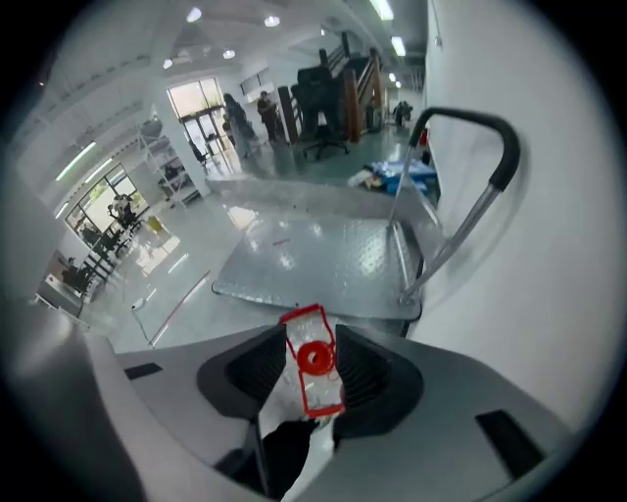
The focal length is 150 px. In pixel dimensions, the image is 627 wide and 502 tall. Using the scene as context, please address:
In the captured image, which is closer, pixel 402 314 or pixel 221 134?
pixel 402 314

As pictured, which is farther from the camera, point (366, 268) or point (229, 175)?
point (229, 175)

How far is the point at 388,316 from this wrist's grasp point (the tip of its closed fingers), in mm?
570

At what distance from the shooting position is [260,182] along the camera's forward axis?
158.1 centimetres

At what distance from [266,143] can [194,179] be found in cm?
226.8

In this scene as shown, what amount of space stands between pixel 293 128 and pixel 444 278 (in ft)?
11.52

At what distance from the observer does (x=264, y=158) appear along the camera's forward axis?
2.29 metres

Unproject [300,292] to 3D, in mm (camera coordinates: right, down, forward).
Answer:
(-60, 185, 691)

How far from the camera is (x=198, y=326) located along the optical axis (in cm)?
83.7

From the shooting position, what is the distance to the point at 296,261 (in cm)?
81.2

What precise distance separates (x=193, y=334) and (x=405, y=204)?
1.50m

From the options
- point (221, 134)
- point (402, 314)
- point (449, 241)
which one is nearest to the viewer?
point (449, 241)

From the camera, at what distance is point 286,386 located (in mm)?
507

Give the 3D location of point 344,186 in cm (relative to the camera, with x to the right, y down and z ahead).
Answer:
(24.6, -52.5, 109.2)

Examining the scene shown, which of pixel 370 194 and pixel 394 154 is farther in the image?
pixel 394 154

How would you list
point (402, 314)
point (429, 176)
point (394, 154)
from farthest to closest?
point (394, 154) → point (429, 176) → point (402, 314)

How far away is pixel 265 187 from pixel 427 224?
163.2 centimetres

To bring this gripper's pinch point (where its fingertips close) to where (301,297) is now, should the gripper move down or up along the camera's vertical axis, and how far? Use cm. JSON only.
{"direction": "down", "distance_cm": 15.1}

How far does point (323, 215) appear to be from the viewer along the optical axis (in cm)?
137.0

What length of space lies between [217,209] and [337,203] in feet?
5.96

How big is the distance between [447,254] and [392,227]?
564 millimetres

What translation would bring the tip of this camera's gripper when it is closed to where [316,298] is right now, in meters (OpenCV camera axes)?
(0.025, 0.151, 0.554)

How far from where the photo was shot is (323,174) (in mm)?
1344

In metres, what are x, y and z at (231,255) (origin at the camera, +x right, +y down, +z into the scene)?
(-0.548, 0.011, 0.930)

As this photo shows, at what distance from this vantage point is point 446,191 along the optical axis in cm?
65.6

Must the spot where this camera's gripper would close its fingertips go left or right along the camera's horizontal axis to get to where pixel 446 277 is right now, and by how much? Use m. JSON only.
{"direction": "right", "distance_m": 0.490}

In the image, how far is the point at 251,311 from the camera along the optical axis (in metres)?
0.87
